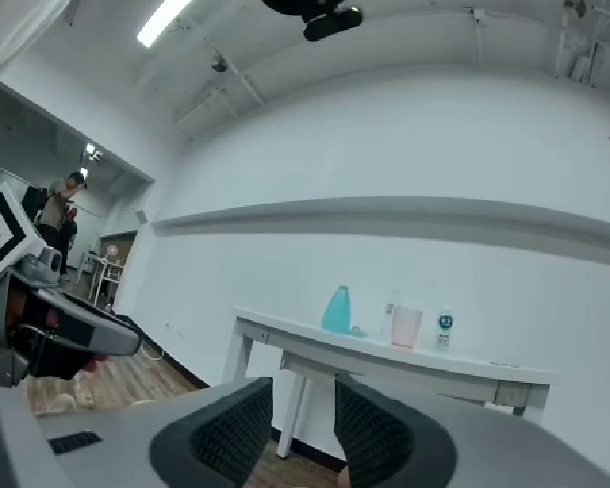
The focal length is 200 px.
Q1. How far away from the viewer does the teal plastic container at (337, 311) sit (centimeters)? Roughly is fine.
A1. 54 centimeters.

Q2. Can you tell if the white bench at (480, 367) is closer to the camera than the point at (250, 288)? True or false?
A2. True.

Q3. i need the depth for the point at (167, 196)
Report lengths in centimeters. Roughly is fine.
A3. 245 centimeters.

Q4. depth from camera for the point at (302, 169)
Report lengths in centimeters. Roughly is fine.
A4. 140 centimeters.

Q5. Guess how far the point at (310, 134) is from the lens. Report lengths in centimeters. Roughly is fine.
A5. 154 centimeters.

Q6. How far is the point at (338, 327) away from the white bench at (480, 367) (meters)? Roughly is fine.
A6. 0.35 meters.

